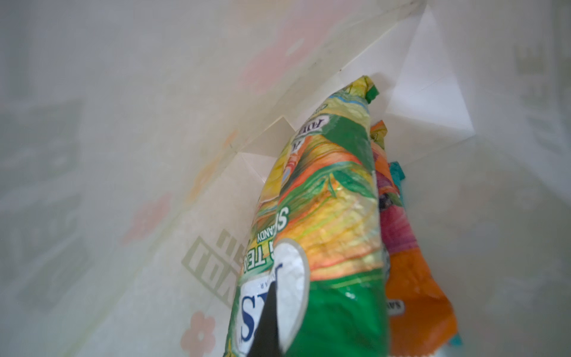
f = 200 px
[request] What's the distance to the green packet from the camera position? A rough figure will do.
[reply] 3 inches
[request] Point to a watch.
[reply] I can't see the watch here.
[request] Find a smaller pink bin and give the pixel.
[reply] I don't see any smaller pink bin in this image.
